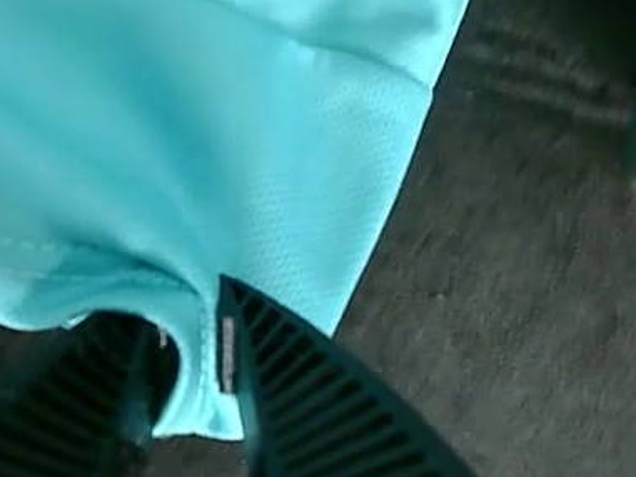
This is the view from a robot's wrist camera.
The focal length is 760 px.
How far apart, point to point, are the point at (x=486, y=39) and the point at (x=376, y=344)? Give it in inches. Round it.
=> 4 inches.
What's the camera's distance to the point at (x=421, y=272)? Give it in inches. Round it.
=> 9 inches.
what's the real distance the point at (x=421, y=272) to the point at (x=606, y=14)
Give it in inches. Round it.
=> 3 inches.
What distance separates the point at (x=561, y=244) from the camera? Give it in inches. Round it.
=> 9 inches.
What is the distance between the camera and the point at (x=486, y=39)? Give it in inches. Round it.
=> 8 inches.
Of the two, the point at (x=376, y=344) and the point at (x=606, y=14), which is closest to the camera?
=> The point at (x=606, y=14).
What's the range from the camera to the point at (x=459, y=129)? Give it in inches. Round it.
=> 8 inches.
